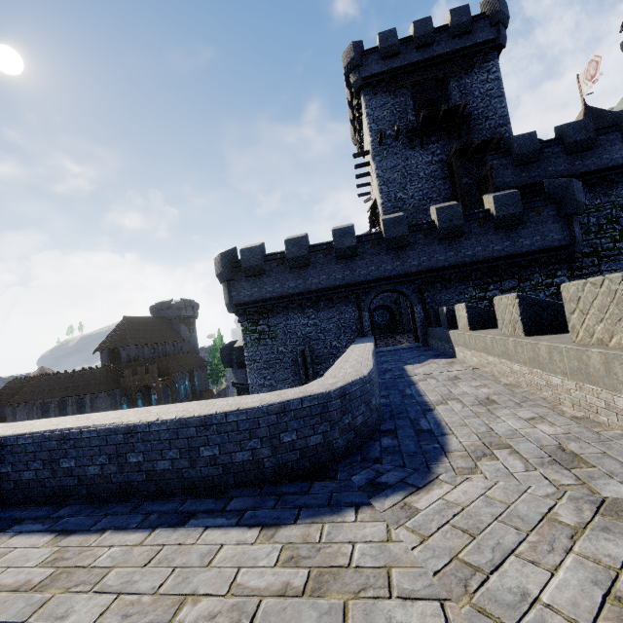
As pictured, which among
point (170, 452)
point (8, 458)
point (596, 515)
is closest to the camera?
point (596, 515)

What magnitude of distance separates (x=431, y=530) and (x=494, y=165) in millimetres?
23429

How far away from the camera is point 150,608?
2.38 metres

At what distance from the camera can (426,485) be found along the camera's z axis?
3.52 meters

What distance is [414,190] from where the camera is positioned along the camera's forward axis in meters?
23.3

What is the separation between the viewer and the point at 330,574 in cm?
245

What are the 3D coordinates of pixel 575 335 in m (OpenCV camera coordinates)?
(4.29, 0.39, 5.06)

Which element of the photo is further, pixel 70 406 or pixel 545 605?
pixel 70 406

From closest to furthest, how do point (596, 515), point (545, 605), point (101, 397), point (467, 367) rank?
point (545, 605) < point (596, 515) < point (467, 367) < point (101, 397)

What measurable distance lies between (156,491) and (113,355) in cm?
5859

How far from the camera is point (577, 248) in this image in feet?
55.1

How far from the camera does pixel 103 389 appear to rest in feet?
138

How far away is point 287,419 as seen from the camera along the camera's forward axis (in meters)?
4.23

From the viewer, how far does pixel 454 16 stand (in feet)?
72.7

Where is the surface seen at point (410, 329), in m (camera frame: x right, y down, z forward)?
(11.40, 2.08, 35.94)

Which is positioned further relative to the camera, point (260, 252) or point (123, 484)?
point (260, 252)

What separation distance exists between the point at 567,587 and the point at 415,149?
26273 mm

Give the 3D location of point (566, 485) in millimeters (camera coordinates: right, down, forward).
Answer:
(2555, 1744, 3127)

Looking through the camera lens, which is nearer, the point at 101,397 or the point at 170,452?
the point at 170,452

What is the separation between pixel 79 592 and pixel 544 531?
154 inches

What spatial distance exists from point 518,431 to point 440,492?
2.02 m

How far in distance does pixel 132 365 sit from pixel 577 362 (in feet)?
184

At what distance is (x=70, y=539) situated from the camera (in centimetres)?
349
